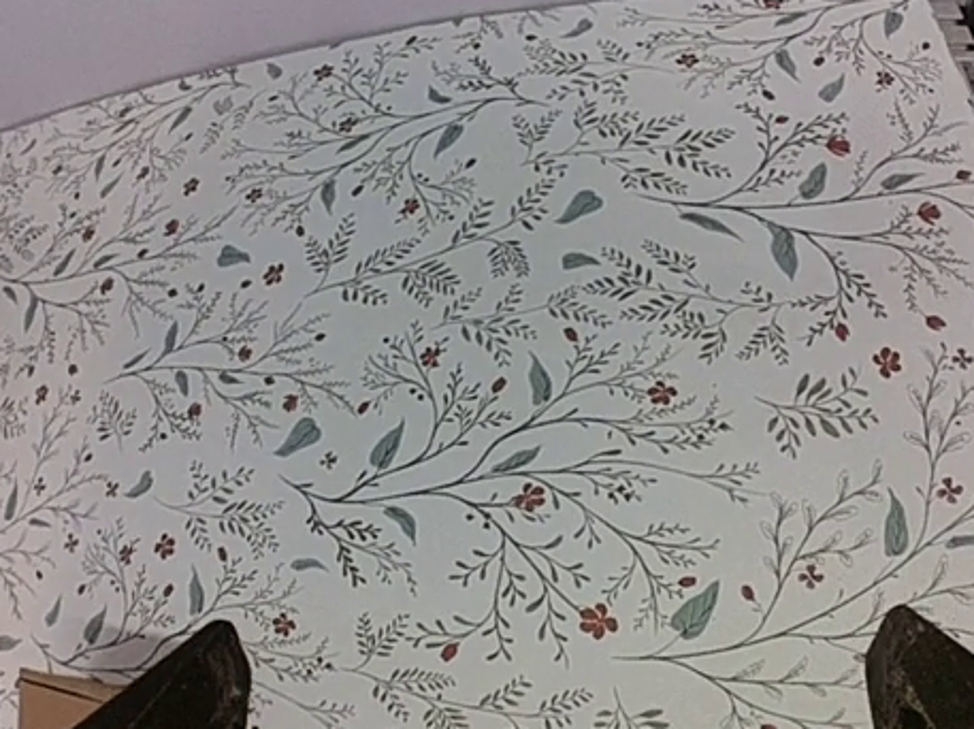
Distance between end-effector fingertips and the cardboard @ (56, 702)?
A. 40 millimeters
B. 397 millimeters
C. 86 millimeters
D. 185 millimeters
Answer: B. 397 millimeters
